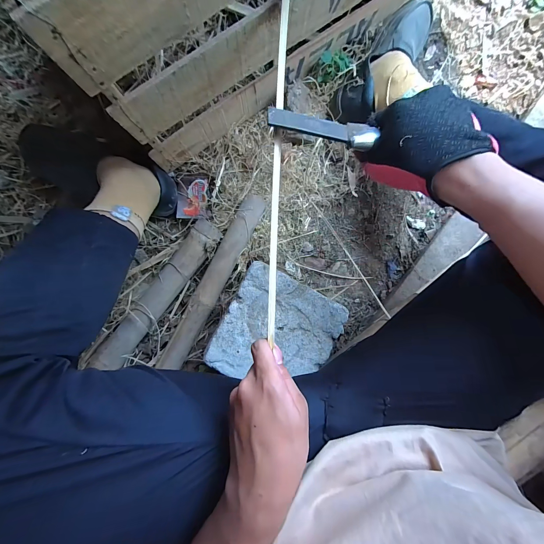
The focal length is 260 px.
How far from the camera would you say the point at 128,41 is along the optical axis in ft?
0.831

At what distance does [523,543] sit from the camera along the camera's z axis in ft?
0.519

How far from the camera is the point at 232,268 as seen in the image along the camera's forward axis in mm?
515

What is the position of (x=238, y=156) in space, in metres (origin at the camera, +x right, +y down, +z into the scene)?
(-0.068, -0.231, 0.517)

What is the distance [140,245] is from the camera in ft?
1.770

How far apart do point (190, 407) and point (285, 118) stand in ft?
1.050

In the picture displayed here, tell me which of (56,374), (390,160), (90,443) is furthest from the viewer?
(390,160)

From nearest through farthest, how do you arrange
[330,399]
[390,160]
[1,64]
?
[390,160]
[330,399]
[1,64]

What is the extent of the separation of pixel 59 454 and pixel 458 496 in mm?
310

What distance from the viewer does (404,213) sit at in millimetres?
553

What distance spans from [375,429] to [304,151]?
47.3cm

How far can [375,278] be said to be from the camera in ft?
1.814

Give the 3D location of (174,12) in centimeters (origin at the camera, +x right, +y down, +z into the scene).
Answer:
(-9.6, -25.5, 25.5)

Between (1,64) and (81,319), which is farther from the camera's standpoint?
(1,64)

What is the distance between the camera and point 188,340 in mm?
510

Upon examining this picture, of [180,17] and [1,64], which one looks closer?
[180,17]

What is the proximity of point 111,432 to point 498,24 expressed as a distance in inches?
37.89

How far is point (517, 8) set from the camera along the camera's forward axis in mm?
539

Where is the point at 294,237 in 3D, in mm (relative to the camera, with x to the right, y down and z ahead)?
(49, -73, 546)

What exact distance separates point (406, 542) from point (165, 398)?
9.11 inches

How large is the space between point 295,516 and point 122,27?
48.6 cm

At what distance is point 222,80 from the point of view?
1.254 ft

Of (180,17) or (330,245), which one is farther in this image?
(330,245)
